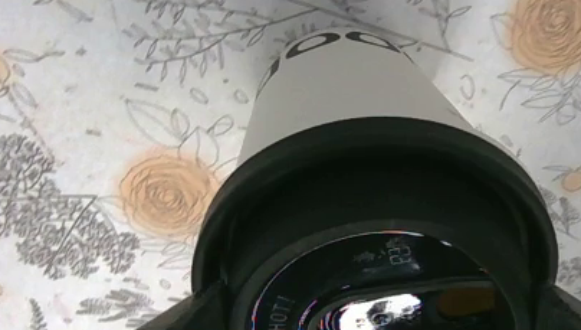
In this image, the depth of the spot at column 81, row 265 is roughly 28.3 centimetres.
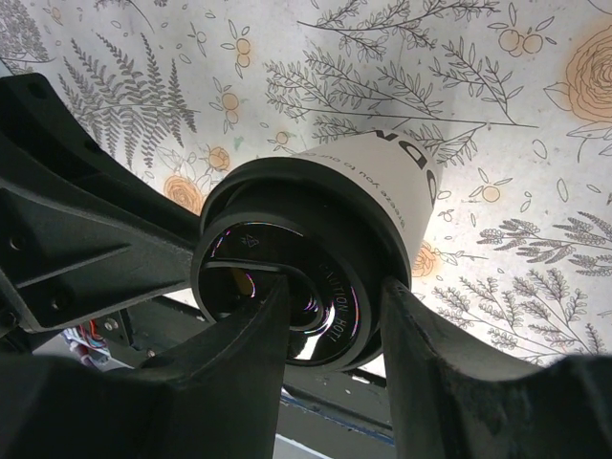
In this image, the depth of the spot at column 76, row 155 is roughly 18.7 centimetres.
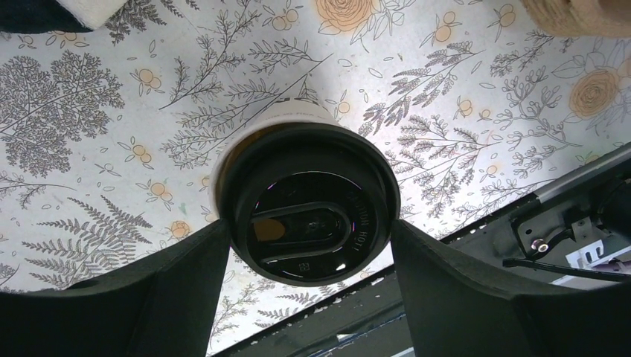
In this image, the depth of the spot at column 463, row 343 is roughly 7.8 centimetres.
